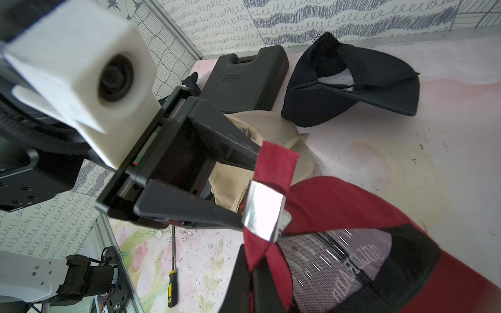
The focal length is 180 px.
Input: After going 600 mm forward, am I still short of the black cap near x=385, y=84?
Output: no
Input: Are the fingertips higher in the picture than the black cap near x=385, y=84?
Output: no
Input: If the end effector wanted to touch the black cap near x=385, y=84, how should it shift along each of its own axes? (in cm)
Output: 22.5 cm to the right; 5.4 cm up; 24.7 cm forward
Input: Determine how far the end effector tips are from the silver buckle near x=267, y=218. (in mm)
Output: 32 mm
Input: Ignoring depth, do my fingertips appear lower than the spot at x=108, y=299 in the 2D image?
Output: no
